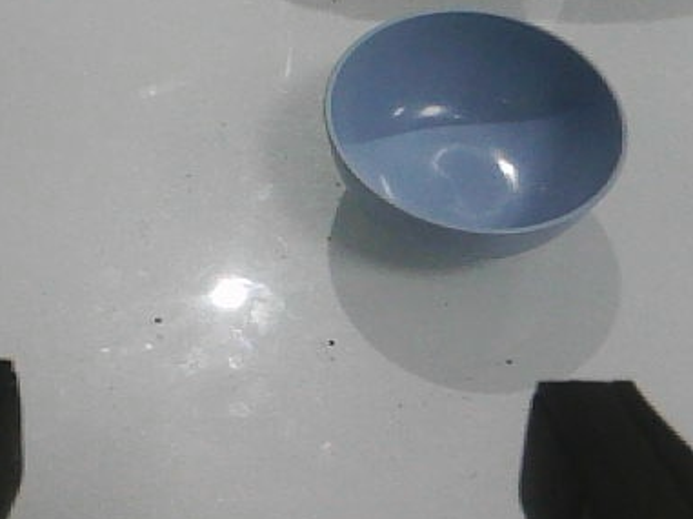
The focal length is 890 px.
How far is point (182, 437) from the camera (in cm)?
36.9
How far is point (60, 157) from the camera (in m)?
0.46
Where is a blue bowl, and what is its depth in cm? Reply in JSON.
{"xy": [479, 137], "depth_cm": 45.9}
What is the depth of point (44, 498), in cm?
35.3
